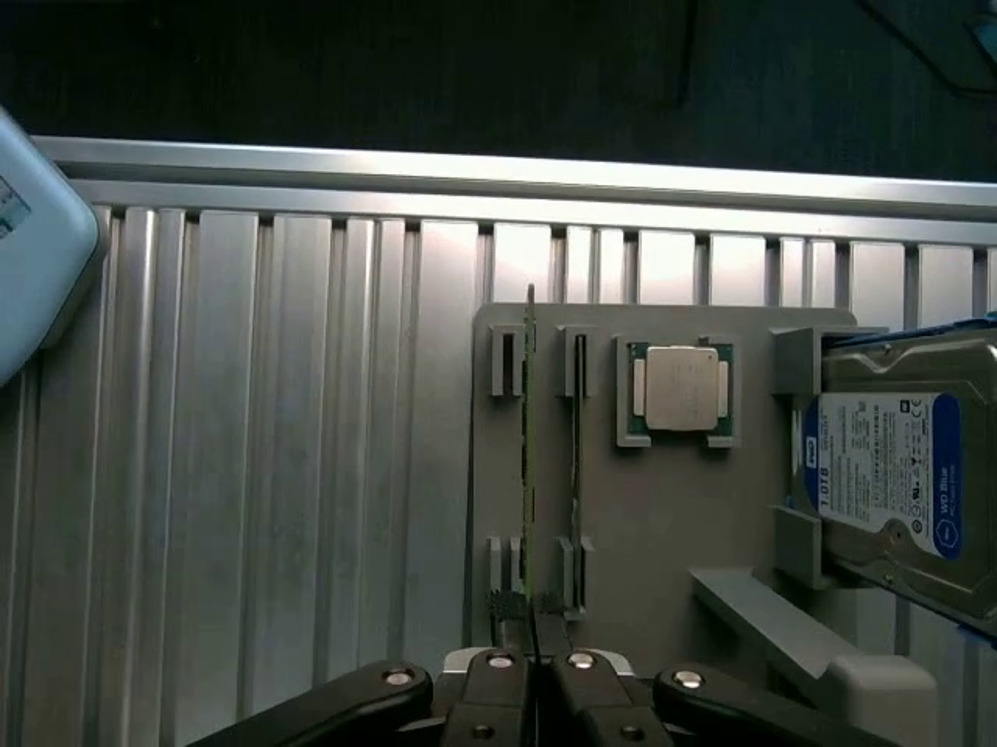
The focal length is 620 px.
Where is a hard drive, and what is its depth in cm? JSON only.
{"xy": [898, 452], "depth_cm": 24.1}
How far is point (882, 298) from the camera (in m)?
0.340
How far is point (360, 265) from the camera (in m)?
0.332
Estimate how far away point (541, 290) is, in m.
0.334
